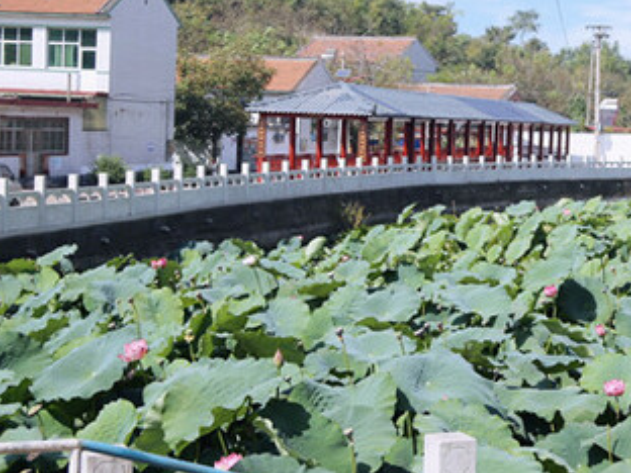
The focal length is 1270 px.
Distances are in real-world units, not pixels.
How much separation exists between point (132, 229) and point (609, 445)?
16749 millimetres

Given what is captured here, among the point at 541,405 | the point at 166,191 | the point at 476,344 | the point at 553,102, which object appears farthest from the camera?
the point at 553,102

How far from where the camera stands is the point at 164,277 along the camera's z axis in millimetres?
11769

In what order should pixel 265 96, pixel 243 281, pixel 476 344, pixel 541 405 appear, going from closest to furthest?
1. pixel 541 405
2. pixel 476 344
3. pixel 243 281
4. pixel 265 96

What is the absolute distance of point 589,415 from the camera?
6.11 metres

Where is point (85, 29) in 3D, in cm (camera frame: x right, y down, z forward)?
(-633, -579, 3659)

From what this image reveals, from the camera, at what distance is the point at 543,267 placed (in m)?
10.1

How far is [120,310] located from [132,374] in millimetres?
2560

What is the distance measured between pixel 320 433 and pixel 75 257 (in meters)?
15.4

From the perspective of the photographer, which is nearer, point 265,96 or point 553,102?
point 265,96

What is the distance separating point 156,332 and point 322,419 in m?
2.03

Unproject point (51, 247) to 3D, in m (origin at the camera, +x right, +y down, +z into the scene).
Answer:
(-3.81, 0.16, 19.28)

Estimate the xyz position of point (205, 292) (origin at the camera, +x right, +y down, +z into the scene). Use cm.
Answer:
(-84, 43, 1007)

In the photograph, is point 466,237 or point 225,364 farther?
point 466,237

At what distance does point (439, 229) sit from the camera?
59.0 feet

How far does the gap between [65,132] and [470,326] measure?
94.6 feet

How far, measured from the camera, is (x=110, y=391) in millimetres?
6275

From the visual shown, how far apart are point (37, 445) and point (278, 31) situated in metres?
69.1

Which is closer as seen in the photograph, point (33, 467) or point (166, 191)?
point (33, 467)

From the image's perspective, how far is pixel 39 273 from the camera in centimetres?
1120

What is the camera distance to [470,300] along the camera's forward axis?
8.77m

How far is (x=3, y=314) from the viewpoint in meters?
10.1

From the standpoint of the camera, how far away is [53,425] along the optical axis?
19.2 ft
